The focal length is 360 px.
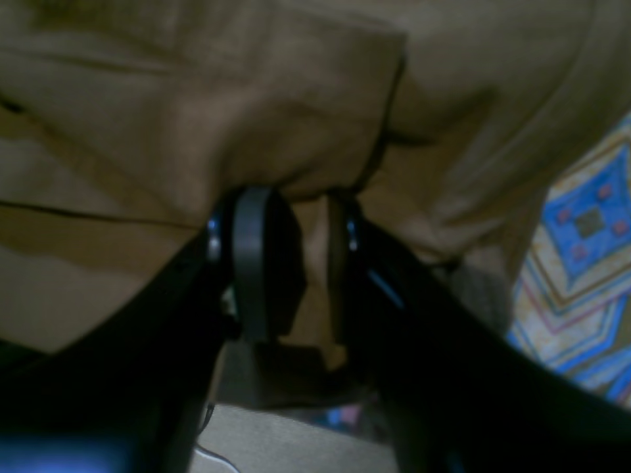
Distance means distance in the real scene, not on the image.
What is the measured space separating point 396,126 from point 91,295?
106mm

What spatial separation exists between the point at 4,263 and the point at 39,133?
4.5 centimetres

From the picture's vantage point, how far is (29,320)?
11.2 cm

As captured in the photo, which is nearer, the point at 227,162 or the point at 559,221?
the point at 227,162

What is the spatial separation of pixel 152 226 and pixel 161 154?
2.6 cm

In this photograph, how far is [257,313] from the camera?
0.09 m

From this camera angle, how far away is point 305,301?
0.343ft

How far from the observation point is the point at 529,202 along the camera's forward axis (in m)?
0.11

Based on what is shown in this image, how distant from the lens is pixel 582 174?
4.56 inches

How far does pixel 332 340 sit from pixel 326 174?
0.05 meters

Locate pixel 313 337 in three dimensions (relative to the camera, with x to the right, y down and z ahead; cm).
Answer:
(-0.1, 3.0, 10.5)

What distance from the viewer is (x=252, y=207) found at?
3.54 inches

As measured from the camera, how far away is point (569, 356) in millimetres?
121

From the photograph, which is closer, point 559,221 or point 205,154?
point 205,154

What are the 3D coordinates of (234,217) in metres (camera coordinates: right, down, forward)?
(-0.021, -0.005, 0.090)

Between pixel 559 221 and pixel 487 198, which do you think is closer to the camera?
pixel 487 198

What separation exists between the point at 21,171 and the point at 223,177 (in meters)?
0.07

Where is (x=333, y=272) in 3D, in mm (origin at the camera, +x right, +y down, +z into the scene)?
(5, 10, 100)

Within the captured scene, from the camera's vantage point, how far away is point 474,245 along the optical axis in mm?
104

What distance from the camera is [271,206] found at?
0.09m

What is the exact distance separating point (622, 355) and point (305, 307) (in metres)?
0.10
